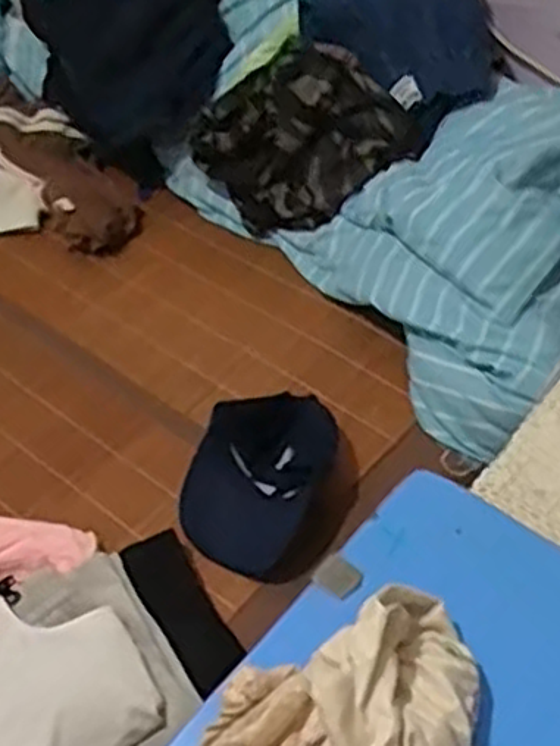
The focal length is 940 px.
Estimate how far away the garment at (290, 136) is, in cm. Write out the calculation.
Edges: (243, 226), (400, 102)
Physical span ≈ 28.6 cm
Span in the image = √((400 - 243)² + (226 - 102)²) = 200 px
Distance from the camera = focal length · physical span / span in the image = 940 · 28.6 / 200 = 134.4 cm
